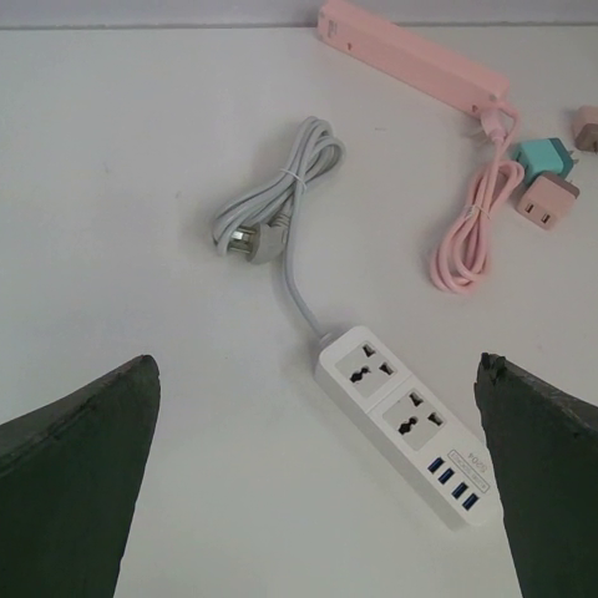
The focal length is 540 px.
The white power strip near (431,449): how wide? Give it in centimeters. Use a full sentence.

For the white power strip near (431,449), the width is 5.4 cm.

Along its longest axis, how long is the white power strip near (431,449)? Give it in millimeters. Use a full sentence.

The longest visible dimension of the white power strip near (431,449) is 158 mm.

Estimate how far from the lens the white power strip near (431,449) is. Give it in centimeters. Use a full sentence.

The range from the camera to the white power strip near (431,449) is 36.3 cm.

